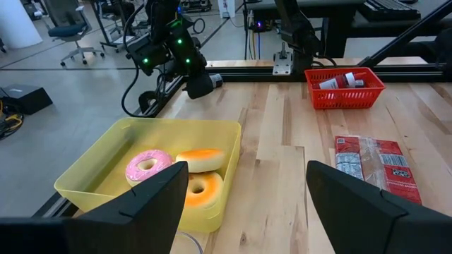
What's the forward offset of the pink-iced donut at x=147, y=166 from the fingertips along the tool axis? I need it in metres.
Along the tool axis, the pink-iced donut at x=147, y=166 sits beyond the tool tip by 0.263 m.
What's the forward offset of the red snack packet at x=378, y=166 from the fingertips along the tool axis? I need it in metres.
Along the tool axis, the red snack packet at x=378, y=166 sits beyond the tool tip by 0.224 m.
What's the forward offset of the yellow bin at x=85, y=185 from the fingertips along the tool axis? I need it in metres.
Along the tool axis, the yellow bin at x=85, y=185 sits beyond the tool tip by 0.228 m.
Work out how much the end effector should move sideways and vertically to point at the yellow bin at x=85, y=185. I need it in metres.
The alignment correction needed for the yellow bin at x=85, y=185 in the gripper's frame is 0.250 m left and 0.163 m down.
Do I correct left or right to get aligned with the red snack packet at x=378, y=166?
The red snack packet at x=378, y=166 lies to the gripper's right.
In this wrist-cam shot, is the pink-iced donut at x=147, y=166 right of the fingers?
no
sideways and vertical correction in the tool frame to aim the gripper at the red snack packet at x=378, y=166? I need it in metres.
To center the red snack packet at x=378, y=166 on the tool axis, the gripper moves 0.229 m right and 0.123 m down.
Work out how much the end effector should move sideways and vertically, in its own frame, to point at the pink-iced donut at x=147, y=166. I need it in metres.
In the gripper frame, pointing the fingers straight at the pink-iced donut at x=147, y=166 calls for a shift of 0.155 m left and 0.145 m down.
